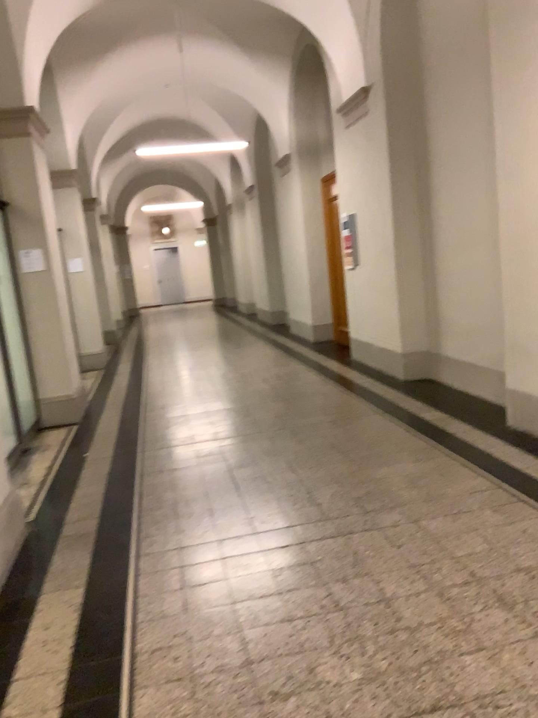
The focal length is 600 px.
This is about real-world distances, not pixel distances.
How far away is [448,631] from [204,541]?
1.34 meters

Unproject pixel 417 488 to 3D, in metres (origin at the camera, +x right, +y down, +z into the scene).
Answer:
(0.87, 0.80, 3.48)

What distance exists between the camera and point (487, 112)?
14.8 ft

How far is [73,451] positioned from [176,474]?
1183 mm

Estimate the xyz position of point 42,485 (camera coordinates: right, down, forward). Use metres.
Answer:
(-1.54, 0.91, 4.08)

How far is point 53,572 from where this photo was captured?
2920mm

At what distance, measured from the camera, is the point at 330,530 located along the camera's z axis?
3088 mm

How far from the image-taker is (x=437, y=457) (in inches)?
155

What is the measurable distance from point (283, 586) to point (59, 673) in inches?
37.0

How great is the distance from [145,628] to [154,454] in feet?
7.34

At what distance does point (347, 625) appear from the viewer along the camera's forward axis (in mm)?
2271

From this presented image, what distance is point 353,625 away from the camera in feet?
7.44

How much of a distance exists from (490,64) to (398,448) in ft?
9.11

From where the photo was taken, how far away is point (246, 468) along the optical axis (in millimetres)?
4109

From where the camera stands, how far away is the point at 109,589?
8.89ft

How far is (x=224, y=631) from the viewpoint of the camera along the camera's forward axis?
2312 millimetres

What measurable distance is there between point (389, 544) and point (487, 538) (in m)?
0.46

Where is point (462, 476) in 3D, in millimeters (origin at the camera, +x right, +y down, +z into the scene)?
(1165, 752, 3582)
